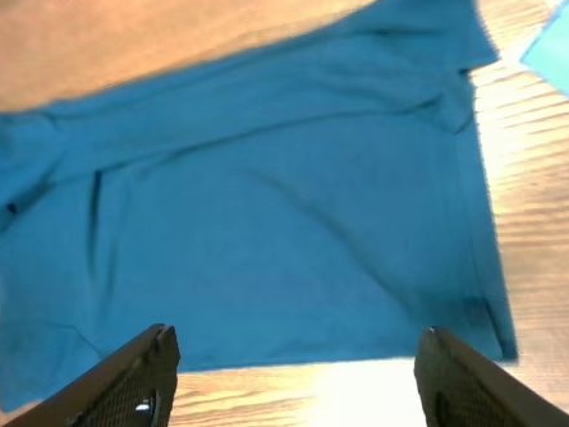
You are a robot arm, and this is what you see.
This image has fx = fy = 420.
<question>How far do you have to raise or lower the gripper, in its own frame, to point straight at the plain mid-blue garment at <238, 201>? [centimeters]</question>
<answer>Down: 12.2 cm</answer>
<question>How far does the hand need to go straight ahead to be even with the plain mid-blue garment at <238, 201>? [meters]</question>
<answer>0.335 m</answer>
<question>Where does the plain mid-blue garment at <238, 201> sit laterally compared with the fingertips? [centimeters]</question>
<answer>Left: 6.4 cm</answer>
